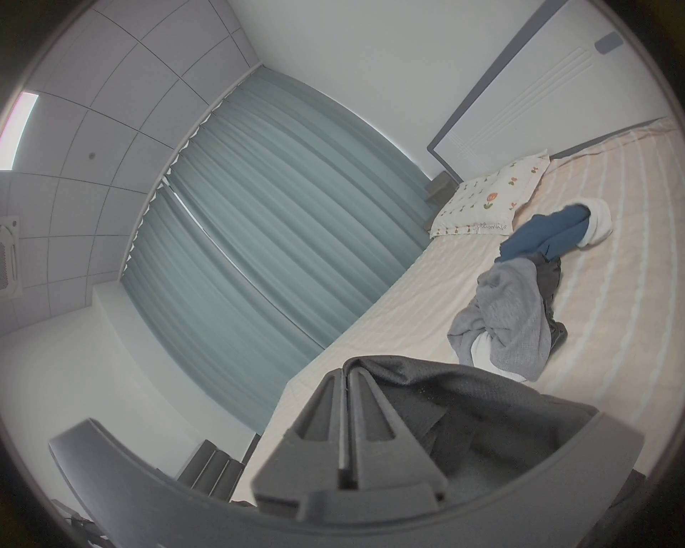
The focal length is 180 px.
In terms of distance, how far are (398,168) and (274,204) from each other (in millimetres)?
1077

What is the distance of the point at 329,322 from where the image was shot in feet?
5.059

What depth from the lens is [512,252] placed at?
322 millimetres

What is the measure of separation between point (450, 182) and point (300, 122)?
4.439 feet

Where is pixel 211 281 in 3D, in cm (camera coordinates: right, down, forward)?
(-124.4, 6.8, 153.6)

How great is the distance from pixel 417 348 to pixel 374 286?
0.987m

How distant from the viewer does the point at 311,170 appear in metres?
1.393

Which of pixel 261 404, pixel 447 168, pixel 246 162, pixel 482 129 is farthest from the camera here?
pixel 261 404

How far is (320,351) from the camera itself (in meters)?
1.576

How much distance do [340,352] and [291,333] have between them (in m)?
0.730

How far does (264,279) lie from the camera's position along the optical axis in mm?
1516

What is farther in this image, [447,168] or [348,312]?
[348,312]

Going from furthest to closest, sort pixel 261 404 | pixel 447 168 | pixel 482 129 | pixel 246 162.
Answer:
pixel 261 404, pixel 246 162, pixel 447 168, pixel 482 129

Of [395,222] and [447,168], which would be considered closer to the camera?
[447,168]

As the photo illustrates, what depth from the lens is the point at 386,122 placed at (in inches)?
45.23

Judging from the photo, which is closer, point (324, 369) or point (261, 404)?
point (324, 369)

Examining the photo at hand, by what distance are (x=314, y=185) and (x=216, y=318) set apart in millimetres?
1546

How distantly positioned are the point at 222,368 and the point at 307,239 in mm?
1672

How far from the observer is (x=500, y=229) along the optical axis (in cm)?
51.7

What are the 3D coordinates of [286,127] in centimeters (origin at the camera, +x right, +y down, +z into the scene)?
(-49.9, -131.2, 134.5)

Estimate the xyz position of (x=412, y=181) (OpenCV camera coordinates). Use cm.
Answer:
(58.9, -77.9, 139.4)

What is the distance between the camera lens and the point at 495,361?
0.230 m

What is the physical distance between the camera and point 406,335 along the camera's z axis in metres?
0.610
